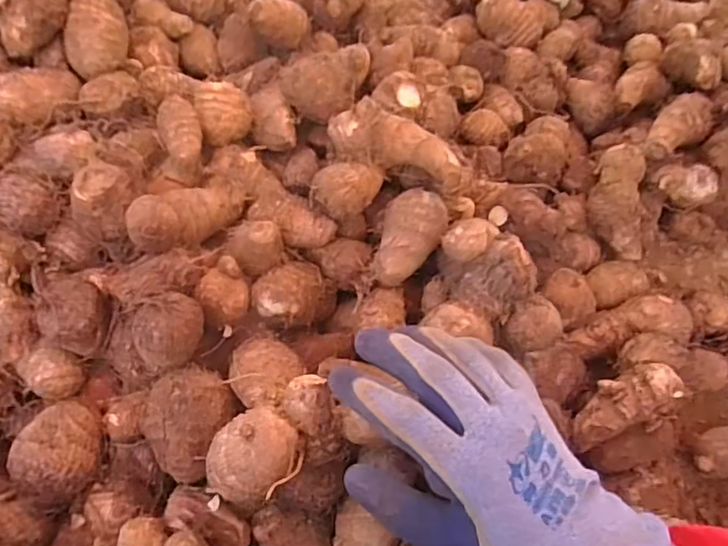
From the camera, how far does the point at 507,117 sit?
56.0 cm

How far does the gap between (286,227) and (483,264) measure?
0.468 ft

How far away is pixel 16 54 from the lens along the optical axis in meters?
0.42

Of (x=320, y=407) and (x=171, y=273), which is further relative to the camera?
(x=171, y=273)

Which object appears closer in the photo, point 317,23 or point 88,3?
point 88,3

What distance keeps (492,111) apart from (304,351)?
11.87 inches

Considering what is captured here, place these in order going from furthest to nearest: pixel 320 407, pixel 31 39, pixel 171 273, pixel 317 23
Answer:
1. pixel 317 23
2. pixel 31 39
3. pixel 171 273
4. pixel 320 407

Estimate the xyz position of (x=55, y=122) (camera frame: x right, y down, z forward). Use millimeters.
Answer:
(-230, -112, 432)

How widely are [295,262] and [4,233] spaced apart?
200mm

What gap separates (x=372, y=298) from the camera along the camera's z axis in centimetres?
42.0

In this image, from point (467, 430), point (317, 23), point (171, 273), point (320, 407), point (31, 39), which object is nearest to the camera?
point (467, 430)

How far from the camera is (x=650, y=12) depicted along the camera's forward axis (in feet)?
2.23

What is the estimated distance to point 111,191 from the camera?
0.38m

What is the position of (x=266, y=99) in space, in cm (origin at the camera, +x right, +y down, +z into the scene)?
(-8.0, -14.2, 47.8)

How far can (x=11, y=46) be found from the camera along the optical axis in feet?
1.37

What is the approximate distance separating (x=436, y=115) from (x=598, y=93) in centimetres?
18.8

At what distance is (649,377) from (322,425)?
24.3 centimetres

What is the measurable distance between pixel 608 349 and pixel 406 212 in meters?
0.21

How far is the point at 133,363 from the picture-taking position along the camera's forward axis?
38.2 centimetres

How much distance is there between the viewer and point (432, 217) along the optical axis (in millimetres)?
417

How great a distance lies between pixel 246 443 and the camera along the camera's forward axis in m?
0.32

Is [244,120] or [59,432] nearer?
[59,432]

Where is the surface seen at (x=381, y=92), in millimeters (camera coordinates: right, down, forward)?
(14, -146, 477)
